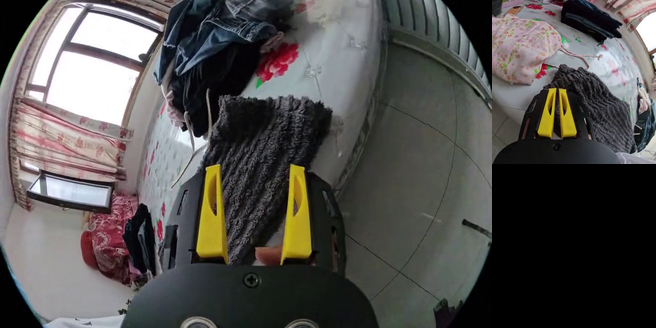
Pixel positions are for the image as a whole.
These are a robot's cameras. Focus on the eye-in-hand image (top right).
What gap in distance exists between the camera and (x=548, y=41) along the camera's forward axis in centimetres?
24.5

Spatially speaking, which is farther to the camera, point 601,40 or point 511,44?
point 601,40

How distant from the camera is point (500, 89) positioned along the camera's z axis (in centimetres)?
16.4

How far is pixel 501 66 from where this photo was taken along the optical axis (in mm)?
147

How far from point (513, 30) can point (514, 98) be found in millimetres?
254

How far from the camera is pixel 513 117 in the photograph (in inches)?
6.94

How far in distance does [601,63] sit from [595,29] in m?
0.29

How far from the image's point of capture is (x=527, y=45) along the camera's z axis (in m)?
0.19

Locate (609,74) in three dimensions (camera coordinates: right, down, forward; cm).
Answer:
(26.9, -6.2, 53.4)

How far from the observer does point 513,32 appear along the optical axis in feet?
0.59

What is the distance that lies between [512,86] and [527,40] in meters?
0.16

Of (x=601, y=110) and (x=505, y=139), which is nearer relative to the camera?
(x=601, y=110)

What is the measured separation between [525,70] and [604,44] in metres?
0.74

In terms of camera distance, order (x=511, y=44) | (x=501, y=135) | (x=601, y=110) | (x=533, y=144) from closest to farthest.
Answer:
(x=533, y=144)
(x=511, y=44)
(x=601, y=110)
(x=501, y=135)

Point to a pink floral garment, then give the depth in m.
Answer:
[512,47], 0.162 m

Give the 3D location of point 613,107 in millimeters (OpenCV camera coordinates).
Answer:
(208, 124, 354)

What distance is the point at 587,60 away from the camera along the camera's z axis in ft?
1.42

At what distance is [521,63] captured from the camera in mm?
173

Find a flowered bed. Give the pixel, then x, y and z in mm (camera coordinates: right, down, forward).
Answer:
(592,47), at (145, -254, 521)
